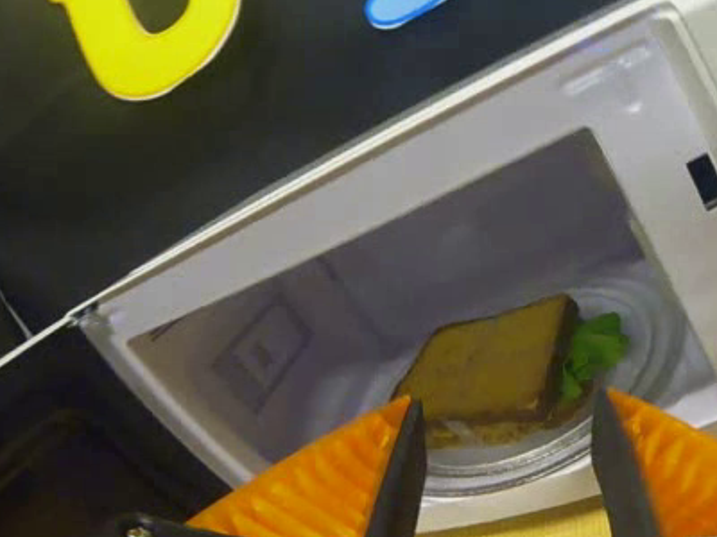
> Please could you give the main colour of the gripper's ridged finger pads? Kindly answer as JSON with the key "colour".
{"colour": "orange"}
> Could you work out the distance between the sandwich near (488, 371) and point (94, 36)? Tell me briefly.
Around 29.2 inches.
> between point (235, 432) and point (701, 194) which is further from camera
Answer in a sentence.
I think point (235, 432).
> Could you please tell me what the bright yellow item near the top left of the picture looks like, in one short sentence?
It looks like a flat, curved yellow shape, possibly part of a letter or number, against a dark surface.
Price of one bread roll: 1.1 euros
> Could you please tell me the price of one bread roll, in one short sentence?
One bread roll costs 1.1 euros.
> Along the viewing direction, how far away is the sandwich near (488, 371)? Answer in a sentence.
That's 12.9 inches.
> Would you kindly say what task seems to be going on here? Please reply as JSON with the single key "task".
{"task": "putting food into or taking it out of a microwave"}
